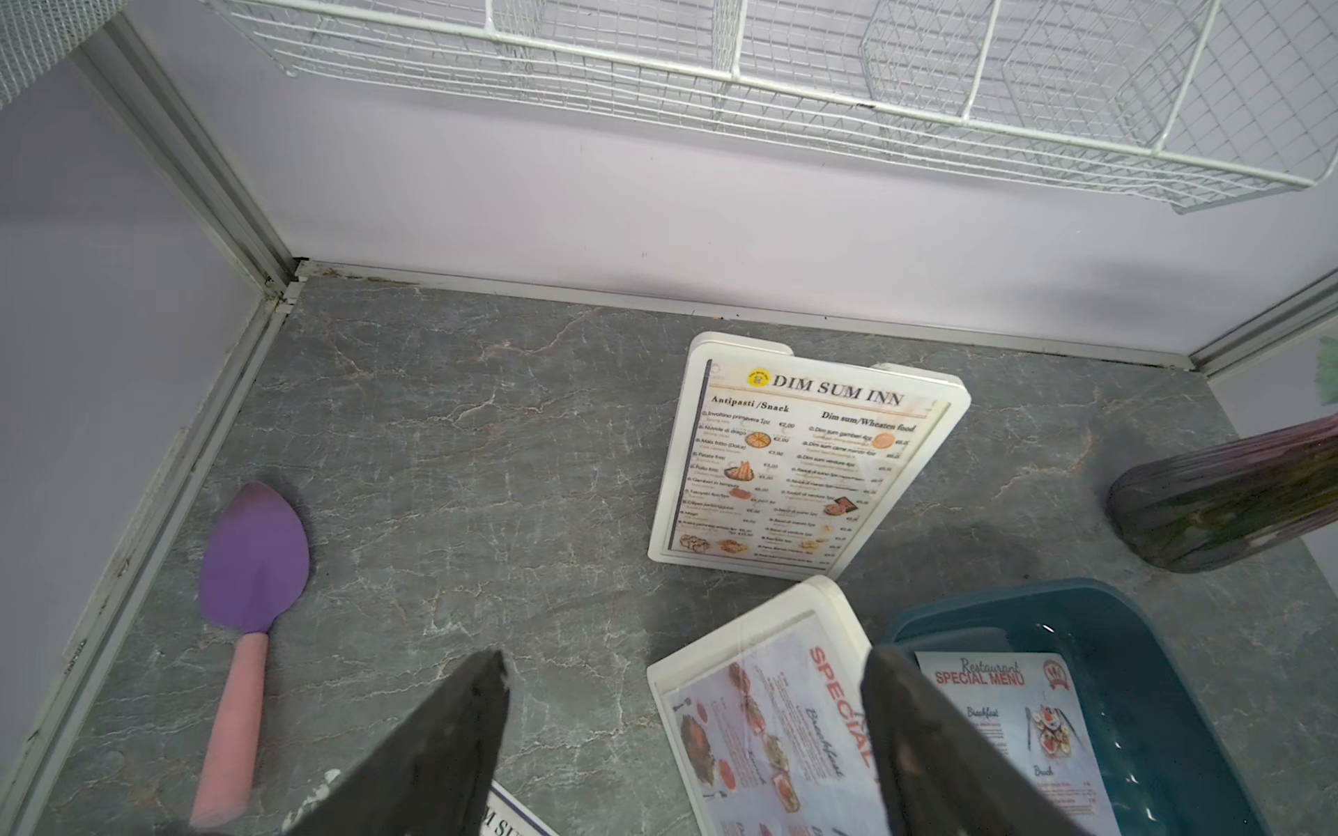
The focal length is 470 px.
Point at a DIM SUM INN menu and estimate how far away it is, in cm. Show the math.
Location: (801, 445)
Edges: (671, 443), (906, 487)
Size in pixels = √((906 - 671)² + (487 - 443)²) = 239 px
Actual size ≈ 16.7 cm
Distance from the camera = focal length · actual size / size in pixels = 470 · 16.7 / 239 = 32.8 cm
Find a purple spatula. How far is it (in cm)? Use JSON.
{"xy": [258, 561], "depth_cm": 36.1}
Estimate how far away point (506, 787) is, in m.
0.325
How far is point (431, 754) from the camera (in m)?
0.069
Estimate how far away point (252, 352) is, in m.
0.452
